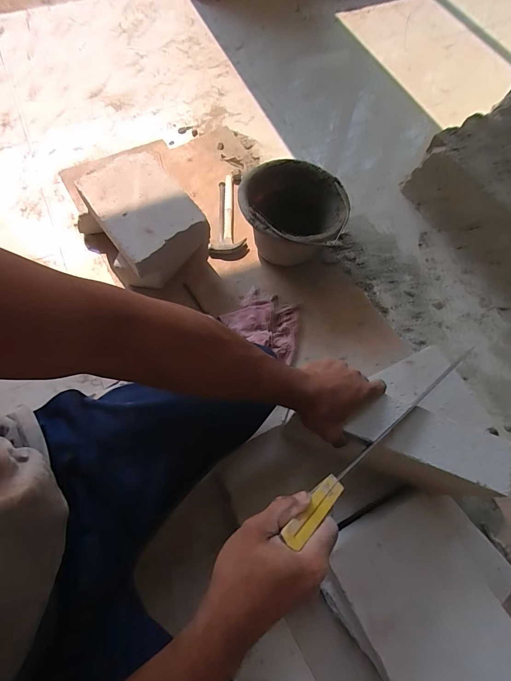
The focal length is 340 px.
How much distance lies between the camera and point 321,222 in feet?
2.69

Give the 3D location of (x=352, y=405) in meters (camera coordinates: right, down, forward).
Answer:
(0.130, 0.087, 0.454)

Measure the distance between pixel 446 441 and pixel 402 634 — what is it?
284 millimetres

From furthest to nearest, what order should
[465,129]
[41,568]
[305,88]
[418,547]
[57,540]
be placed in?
[305,88]
[465,129]
[418,547]
[57,540]
[41,568]

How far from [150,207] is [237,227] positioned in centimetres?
24.9

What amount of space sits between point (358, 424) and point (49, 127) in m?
1.30

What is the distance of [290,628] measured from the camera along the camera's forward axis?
0.59 meters

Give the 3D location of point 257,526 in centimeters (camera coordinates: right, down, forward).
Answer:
(0.1, 17.0, 31.0)

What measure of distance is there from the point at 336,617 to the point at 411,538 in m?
0.20

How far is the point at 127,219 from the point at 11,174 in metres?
0.57

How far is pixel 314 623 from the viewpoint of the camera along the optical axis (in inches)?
23.26

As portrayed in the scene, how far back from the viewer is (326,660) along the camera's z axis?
566 millimetres

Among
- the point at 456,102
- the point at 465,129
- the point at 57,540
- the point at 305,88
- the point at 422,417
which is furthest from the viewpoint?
the point at 456,102

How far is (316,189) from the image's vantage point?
0.82m

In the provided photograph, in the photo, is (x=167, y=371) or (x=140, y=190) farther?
(x=140, y=190)

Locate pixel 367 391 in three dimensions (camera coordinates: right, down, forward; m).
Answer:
(0.152, 0.069, 0.459)

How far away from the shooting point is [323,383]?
0.44 meters

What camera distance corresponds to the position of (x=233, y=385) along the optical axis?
374 mm

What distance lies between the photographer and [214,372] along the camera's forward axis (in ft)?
1.14

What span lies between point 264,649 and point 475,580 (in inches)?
14.58

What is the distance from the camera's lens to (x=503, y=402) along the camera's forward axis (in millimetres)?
767

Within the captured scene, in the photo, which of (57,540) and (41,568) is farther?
(57,540)
